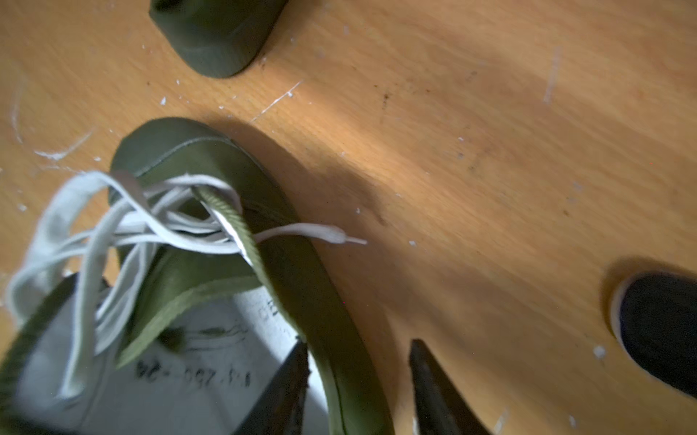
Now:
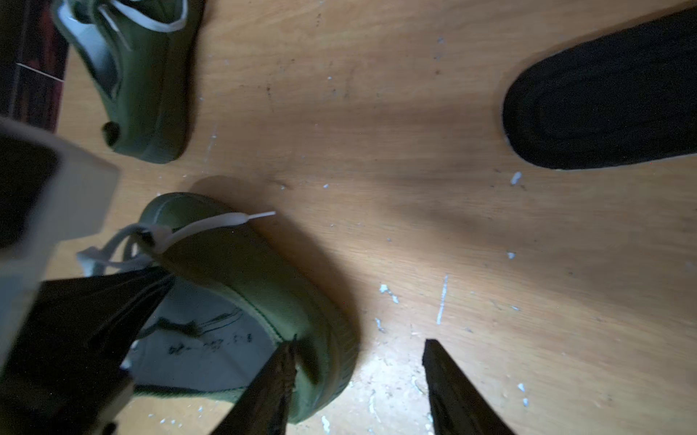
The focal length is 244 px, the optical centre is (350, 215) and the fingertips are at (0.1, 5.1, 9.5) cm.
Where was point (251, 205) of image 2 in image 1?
[306, 205]
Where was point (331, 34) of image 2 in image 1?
[479, 100]
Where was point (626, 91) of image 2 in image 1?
out of view
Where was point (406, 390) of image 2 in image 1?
out of view
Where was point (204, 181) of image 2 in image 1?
[249, 133]
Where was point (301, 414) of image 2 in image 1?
out of view
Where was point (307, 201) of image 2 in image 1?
[383, 245]
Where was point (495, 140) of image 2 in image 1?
[594, 308]
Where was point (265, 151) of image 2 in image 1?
[353, 157]
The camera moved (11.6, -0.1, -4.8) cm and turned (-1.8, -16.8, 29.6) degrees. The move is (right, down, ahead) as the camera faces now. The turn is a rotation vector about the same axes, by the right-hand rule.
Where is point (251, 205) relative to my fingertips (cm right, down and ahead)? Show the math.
In image 1: (306, 205)
Lens distortion: small
Without the rotation = (306, 205) rotated by (1.8, 16.8, -29.6) degrees = (374, 202)
Parallax in x = 374 - 251 = 123 px
Pixels from centre = 374 - 350 = 24 px
Depth = (focal length · move right - pixels from centre · move ahead) / parallax = (244 · 11.6 - 24 · (-4.8)) / 123 = (2830.4 - (-115.2)) / 123 = 2945.6 / 123 = 23.9 cm
Right of the camera = (x - centre x) · depth / focal length = (251 - 350) · 23.9 / 244 = -9.7 cm
Down from the camera = (y - centre y) · depth / focal length = (205 - 215) · 23.9 / 244 = -1.0 cm
Offset = (right, down, depth) - fingertips = (-9.7, -1.0, 23.9) - (0.1, 5.1, 9.5) = (-9.8, -6.1, 14.4) cm
Is that point where the fingertips would close? no
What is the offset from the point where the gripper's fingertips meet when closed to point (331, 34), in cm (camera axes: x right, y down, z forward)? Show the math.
In image 1: (479, 100)
Lens distortion: small
Without the rotation = (479, 100) rotated by (1.8, 16.8, -29.6) degrees = (490, -11)
Parallax in x = 490 - 331 = 159 px
Pixels from centre = 490 - 350 = 140 px
Depth = (focal length · move right - pixels from centre · move ahead) / parallax = (244 · 11.6 - 140 · (-4.8)) / 159 = (2830.4 - (-672)) / 159 = 3502.4 / 159 = 22.0 cm
Right of the camera ≈ -1.8 cm
Down from the camera ≈ -15.3 cm
Offset = (right, down, depth) - fingertips = (-1.8, -15.3, 22.0) - (0.1, 5.1, 9.5) = (-1.9, -20.4, 12.5) cm
Is that point where the fingertips would close? no
